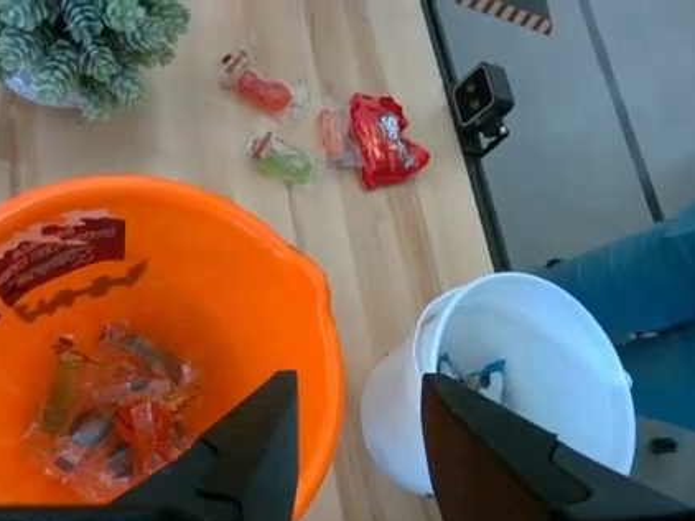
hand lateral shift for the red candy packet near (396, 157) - 57 millimetres right
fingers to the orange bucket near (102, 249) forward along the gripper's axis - 151 millimetres
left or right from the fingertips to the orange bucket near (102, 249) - left
